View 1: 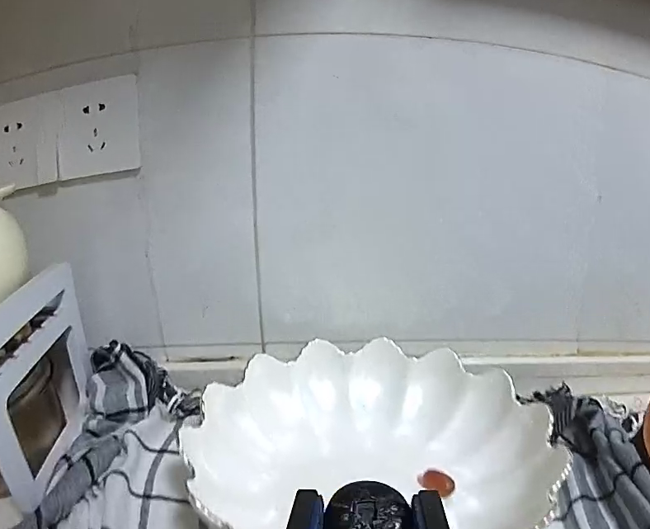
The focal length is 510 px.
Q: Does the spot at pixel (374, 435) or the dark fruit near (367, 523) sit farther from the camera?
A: Between the dark fruit near (367, 523) and the spot at pixel (374, 435), the one that lies farther from the camera is the spot at pixel (374, 435).
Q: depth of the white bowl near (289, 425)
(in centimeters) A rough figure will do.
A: As far as I can tell, the white bowl near (289, 425) is 42 centimetres from the camera.
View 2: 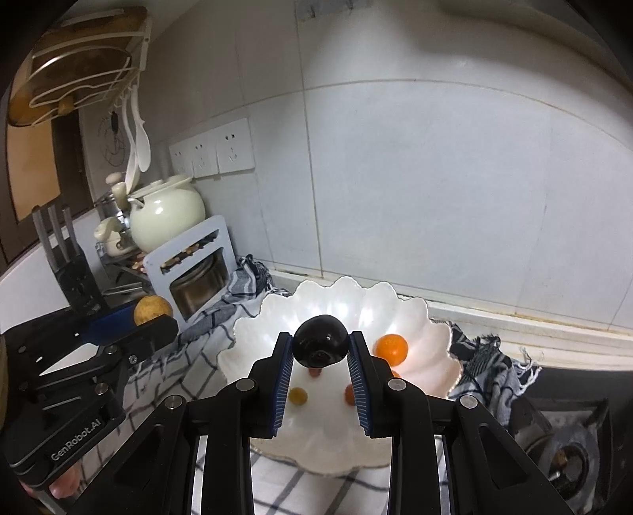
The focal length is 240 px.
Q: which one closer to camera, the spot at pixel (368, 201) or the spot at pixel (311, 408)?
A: For the spot at pixel (368, 201) versus the spot at pixel (311, 408), closer to the camera is the spot at pixel (311, 408).
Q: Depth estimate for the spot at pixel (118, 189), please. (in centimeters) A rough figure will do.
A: The distance from the camera to the spot at pixel (118, 189) is 28 centimetres.
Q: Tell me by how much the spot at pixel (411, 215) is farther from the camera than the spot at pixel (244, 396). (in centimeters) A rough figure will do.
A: The depth of the spot at pixel (411, 215) minus the depth of the spot at pixel (244, 396) comes out to 23 centimetres.
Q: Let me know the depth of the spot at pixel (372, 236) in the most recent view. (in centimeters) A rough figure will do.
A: The spot at pixel (372, 236) in the most recent view has a depth from the camera of 35 centimetres.
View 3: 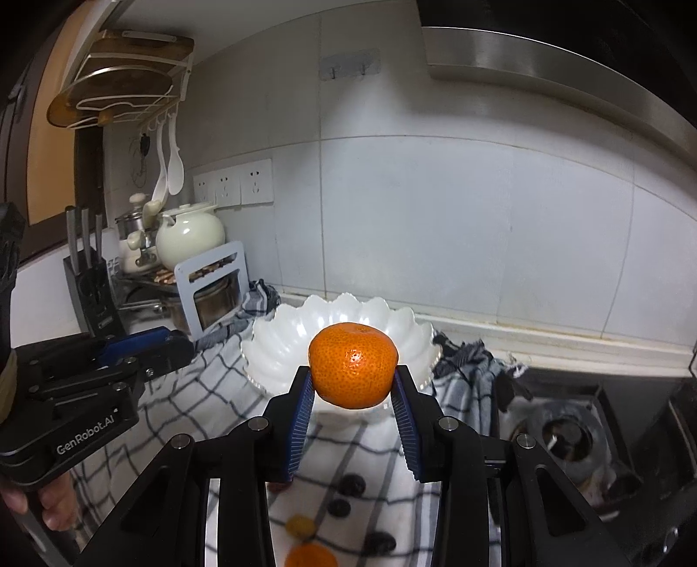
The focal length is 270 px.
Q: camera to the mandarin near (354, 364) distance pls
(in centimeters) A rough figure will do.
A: The scene depth at the mandarin near (354, 364) is 10 centimetres.
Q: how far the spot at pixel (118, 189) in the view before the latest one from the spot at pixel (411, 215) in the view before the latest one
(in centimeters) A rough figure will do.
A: The real-world distance between the spot at pixel (118, 189) in the view before the latest one and the spot at pixel (411, 215) in the view before the latest one is approximately 46 centimetres.
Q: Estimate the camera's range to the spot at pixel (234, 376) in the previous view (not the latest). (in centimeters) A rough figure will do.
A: Relative to the camera, the spot at pixel (234, 376) in the previous view (not the latest) sits at a depth of 25 centimetres.
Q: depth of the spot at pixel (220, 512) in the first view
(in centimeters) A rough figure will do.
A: The spot at pixel (220, 512) in the first view sits 29 centimetres from the camera.
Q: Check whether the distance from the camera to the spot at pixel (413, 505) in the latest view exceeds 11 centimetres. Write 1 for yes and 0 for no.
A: 1
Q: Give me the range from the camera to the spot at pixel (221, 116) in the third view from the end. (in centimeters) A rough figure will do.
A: The distance from the camera to the spot at pixel (221, 116) in the third view from the end is 44 centimetres.
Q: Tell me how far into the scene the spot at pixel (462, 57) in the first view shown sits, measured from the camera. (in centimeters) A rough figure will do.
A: The scene depth at the spot at pixel (462, 57) in the first view shown is 42 centimetres.
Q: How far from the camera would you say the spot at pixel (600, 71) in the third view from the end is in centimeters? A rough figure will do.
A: As far as I can tell, the spot at pixel (600, 71) in the third view from the end is 42 centimetres from the camera.
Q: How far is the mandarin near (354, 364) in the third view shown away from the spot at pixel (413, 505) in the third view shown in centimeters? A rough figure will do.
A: The distance from the mandarin near (354, 364) in the third view shown to the spot at pixel (413, 505) in the third view shown is 21 centimetres.
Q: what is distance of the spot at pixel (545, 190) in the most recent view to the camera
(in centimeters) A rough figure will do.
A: The z-distance from the camera to the spot at pixel (545, 190) in the most recent view is 32 centimetres.
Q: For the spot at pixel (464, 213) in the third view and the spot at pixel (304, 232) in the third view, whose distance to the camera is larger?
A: When the spot at pixel (464, 213) in the third view and the spot at pixel (304, 232) in the third view are compared by camera distance, the farther is the spot at pixel (304, 232) in the third view.
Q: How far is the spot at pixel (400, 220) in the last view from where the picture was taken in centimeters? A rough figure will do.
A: Seen from the camera, the spot at pixel (400, 220) in the last view lies at a depth of 43 centimetres.
